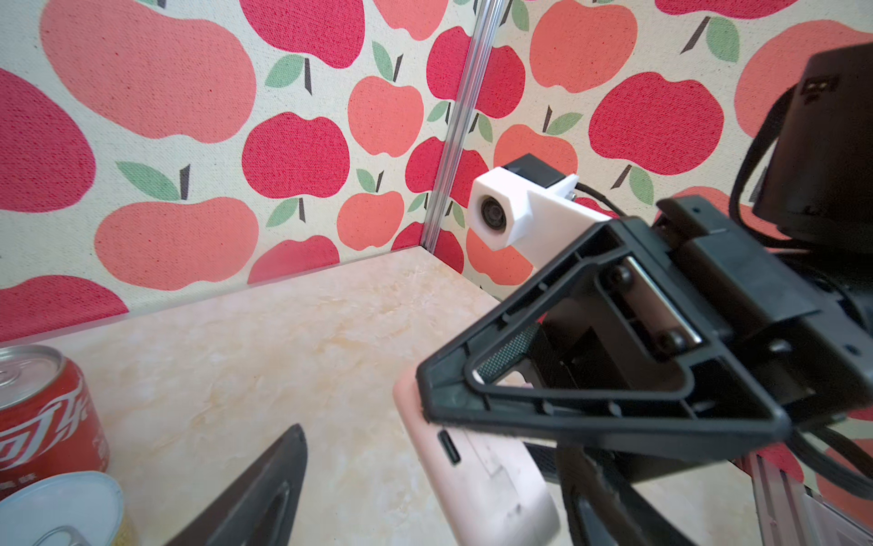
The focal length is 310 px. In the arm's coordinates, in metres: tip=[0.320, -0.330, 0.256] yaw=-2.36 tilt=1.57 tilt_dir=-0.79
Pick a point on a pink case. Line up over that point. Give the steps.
Pink case: at (477, 477)
Where the gripper would land: (431, 440)
Offset right in the image ~ 0.015 m
Offset up in the image ~ -0.008 m
Image right, in the arm's axes = (cos(yaw), sin(yaw)) = (cos(-2.36), sin(-2.36)) = (-0.710, -0.704)
Image up, in the arm's axes = (-sin(yaw), cos(yaw)) = (0.704, -0.710)
Move = offset right * image right + offset up * image up = 0.015 * (-0.710, -0.704) + (-0.008) * (0.704, -0.710) = (-0.016, -0.005) m
Goal = tip + move = (0.320, -0.330) + (-0.016, -0.005) = (0.304, -0.335) m
Distance to move = sqrt((-0.016)**2 + (-0.005)**2) = 0.017 m
Already lined up (within 0.02 m)? 0.017 < 0.02, so yes
